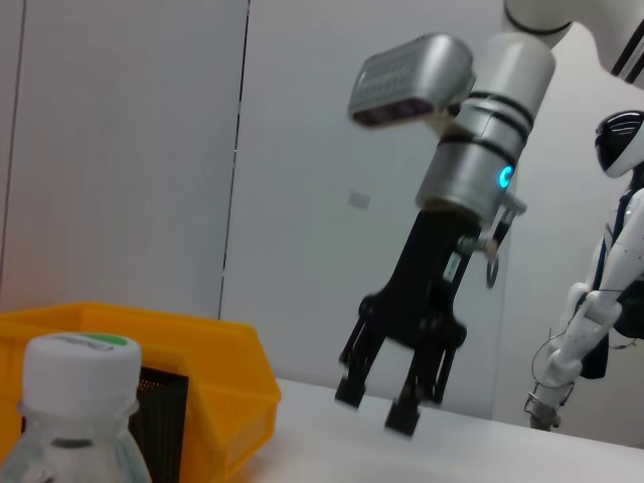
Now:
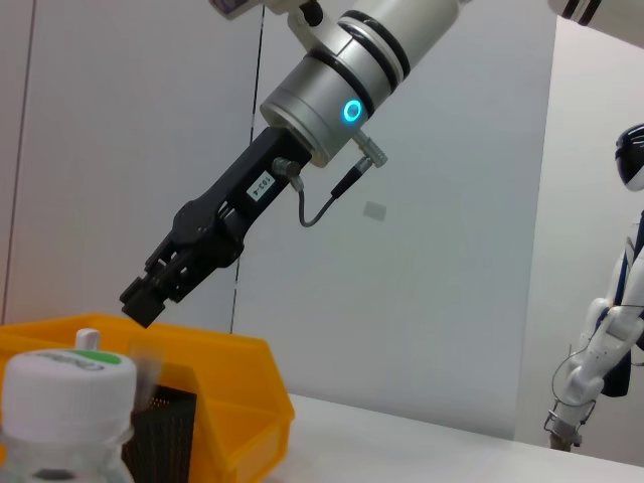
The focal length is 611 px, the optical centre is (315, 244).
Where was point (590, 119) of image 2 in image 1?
[571, 107]
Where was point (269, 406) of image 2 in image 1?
[256, 388]
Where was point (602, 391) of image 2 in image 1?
[580, 374]
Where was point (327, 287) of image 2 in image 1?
[312, 274]
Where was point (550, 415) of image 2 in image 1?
[530, 397]
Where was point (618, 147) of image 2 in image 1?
[598, 134]
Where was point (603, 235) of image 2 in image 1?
[583, 222]
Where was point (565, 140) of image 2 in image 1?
[546, 127]
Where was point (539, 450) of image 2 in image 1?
[515, 428]
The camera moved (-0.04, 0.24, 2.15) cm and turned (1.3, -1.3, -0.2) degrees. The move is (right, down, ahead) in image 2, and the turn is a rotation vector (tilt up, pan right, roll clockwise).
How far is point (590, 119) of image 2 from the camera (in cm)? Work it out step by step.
Match in image 1: (571, 107)
Lens distortion: small
With the camera's turn undone = (571, 107) rotated by (-1.3, 1.3, 0.2) degrees = (587, 121)
Shift in x = 587 - 590 = -3 px, too small to triangulate
Estimated depth: about 238.1 cm
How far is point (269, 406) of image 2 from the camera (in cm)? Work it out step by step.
Match in image 1: (256, 388)
Lens distortion: small
With the camera's turn undone = (256, 388) rotated by (-1.3, 1.3, 0.2) degrees = (269, 402)
Shift in y = 402 - 406 = -4 px, too small to triangulate
Estimated depth: about 52.8 cm
